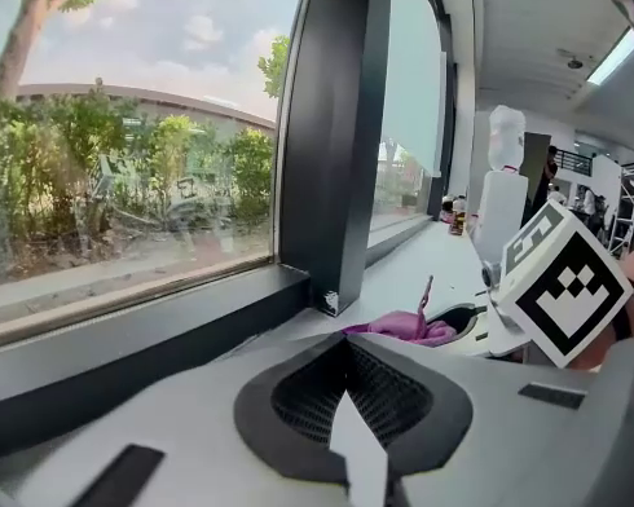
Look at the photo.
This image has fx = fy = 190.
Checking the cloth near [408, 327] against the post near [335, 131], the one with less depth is the cloth.
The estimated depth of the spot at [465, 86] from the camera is 147.8 cm.
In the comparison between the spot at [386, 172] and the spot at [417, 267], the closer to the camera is the spot at [417, 267].
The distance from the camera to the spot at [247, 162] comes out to 24.8 cm.
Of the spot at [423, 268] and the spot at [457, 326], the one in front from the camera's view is the spot at [457, 326].
